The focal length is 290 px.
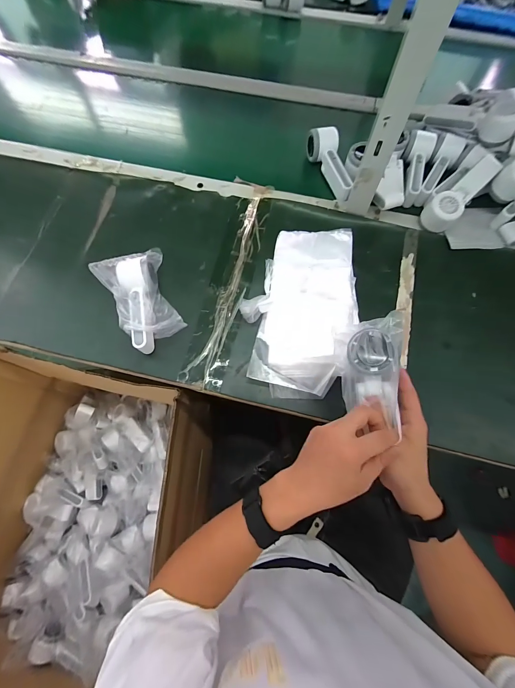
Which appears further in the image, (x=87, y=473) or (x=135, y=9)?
(x=135, y=9)

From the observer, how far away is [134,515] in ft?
2.46

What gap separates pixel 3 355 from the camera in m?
0.61

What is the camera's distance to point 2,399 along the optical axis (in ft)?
2.15

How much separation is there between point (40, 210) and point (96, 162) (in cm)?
15.8

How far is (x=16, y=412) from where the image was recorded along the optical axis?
69.8cm

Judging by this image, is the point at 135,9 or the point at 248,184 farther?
the point at 135,9

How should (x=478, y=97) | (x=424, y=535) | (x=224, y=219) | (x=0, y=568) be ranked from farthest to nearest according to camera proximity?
(x=0, y=568) > (x=478, y=97) > (x=224, y=219) > (x=424, y=535)

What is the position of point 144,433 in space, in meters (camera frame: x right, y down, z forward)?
(-0.301, 0.238, 0.765)

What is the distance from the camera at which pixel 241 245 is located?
559 mm

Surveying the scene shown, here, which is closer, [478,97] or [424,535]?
[424,535]

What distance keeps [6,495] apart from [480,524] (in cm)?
149.7

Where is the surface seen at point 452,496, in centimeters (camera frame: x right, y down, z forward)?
(75.2, 58.6, 108.0)

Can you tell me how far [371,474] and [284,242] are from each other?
39.5 cm

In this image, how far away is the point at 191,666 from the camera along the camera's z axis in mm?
234

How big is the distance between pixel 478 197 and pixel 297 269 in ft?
1.36

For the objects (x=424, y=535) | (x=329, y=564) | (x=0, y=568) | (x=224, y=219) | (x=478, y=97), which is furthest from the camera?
(x=0, y=568)

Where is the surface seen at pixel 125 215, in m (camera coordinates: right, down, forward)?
(-0.267, -0.260, 0.591)

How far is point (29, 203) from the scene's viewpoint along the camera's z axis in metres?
0.60

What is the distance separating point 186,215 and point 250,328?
0.916ft

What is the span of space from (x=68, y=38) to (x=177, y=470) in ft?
7.22

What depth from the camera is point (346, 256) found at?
49.8cm

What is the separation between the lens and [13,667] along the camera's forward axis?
625 millimetres
